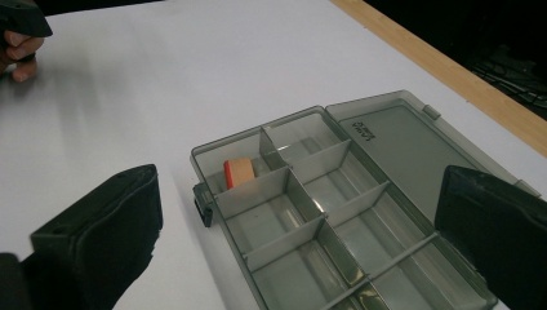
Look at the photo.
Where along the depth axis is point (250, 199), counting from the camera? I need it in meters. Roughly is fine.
0.23

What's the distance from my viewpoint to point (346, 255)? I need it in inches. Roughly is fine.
7

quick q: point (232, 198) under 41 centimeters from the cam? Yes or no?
Yes

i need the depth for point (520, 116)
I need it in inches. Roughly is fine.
14

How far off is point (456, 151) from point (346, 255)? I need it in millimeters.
185

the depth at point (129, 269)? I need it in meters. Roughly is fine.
0.07

